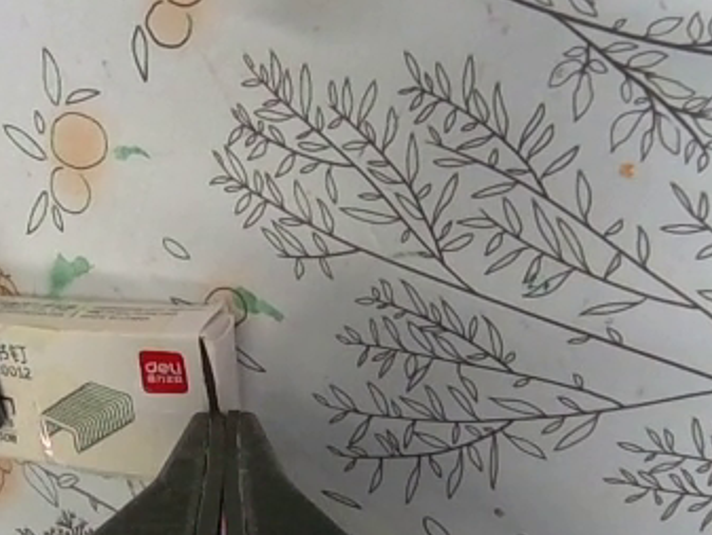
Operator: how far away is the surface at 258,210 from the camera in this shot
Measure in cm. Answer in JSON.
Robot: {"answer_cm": 14.9}
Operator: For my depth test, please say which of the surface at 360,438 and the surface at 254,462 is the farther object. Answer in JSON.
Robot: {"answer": "surface at 360,438"}
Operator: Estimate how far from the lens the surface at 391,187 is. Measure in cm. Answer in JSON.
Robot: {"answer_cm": 14.2}
